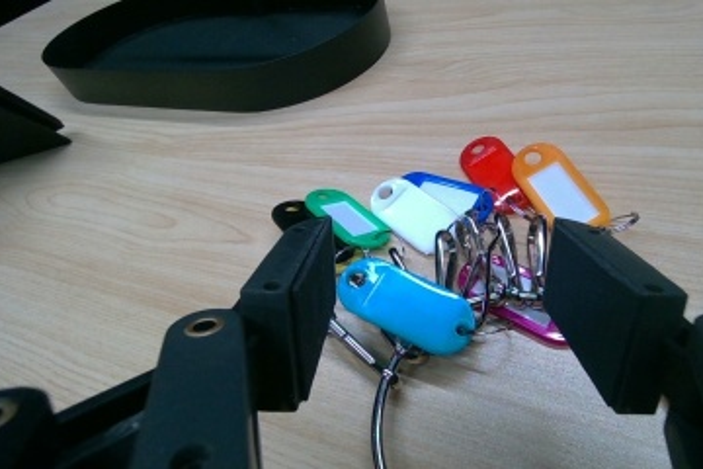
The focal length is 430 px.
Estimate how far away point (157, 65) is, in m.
0.350
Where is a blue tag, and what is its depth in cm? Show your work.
Pixel: (407, 305)
Edge pixels: (393, 333), (419, 278)
Apparent size = √((419 - 393)² + (333 - 278)²) = 61 px
Real size ≈ 2.0 cm
Distance from the camera = focal length × real size / apparent size = 430 × 2.0 / 61 = 14.1 cm
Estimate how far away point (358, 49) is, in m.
0.267
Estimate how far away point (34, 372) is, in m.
0.167
